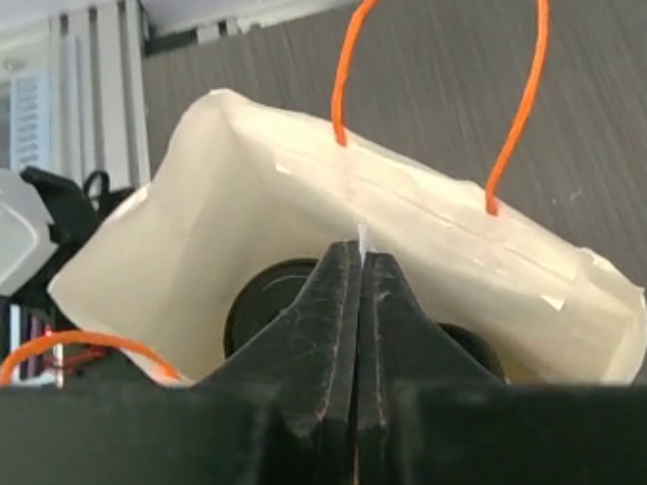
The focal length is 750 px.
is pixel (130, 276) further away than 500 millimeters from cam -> no
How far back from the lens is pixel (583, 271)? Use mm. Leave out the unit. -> 287
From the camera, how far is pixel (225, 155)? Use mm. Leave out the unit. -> 357
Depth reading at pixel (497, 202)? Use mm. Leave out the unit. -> 293
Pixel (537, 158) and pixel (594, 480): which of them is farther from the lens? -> pixel (537, 158)
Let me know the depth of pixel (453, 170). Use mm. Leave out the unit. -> 591
